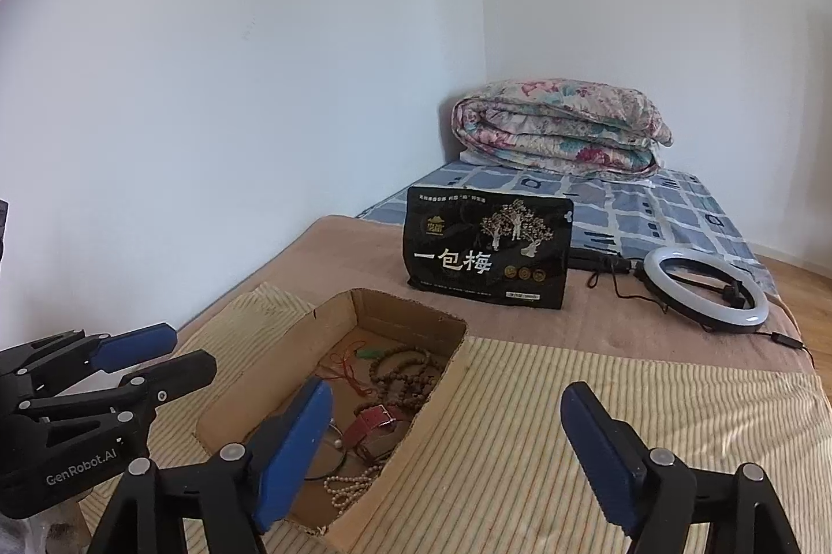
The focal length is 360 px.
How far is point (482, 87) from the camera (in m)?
1.068
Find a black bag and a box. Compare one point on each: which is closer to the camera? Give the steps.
Black bag: at (496, 247), depth ≈ 48.2 cm
Box: at (380, 321), depth ≈ 43.1 cm
Comparison: 43.1 < 48.2
Closer to the camera: box
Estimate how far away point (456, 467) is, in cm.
28.7
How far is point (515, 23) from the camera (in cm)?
125.3
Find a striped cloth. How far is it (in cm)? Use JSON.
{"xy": [492, 534], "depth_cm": 23.1}
